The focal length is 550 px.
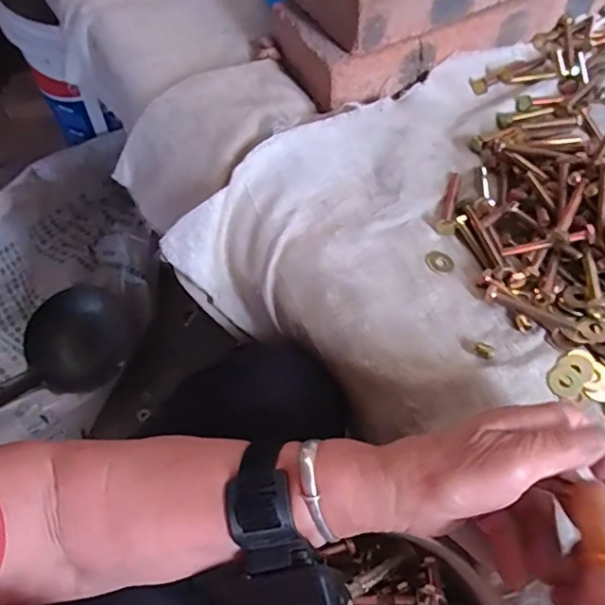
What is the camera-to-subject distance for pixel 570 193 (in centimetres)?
41.3

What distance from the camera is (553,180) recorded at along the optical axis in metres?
0.431

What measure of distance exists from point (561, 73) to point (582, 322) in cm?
26.6

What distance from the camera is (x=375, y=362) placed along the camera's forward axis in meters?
0.382

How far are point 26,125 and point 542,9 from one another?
1067mm

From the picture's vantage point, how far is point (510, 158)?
18.11 inches

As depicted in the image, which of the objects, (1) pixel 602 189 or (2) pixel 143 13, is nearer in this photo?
(1) pixel 602 189

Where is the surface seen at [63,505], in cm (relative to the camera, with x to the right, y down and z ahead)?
(-13.1, 11.1, 30.4)

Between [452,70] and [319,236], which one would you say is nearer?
[319,236]

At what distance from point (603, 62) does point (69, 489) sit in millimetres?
589

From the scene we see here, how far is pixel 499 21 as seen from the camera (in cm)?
50.2

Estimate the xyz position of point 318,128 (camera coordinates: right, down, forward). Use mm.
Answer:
(13, -144, 457)

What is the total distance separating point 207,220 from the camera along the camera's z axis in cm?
42.4

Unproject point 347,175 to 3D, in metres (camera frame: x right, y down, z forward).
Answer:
(0.037, -0.105, 0.456)

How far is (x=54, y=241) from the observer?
1039mm

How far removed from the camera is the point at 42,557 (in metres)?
0.304

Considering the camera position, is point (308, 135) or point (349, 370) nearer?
point (349, 370)

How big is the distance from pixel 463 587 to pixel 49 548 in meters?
0.290

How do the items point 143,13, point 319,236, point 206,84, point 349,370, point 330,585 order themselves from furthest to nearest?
point 143,13 → point 206,84 → point 319,236 → point 349,370 → point 330,585

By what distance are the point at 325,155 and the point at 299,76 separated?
0.333 feet

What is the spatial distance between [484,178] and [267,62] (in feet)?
0.742

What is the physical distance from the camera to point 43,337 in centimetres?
87.3

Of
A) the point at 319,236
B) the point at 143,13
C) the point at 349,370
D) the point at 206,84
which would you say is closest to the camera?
the point at 349,370
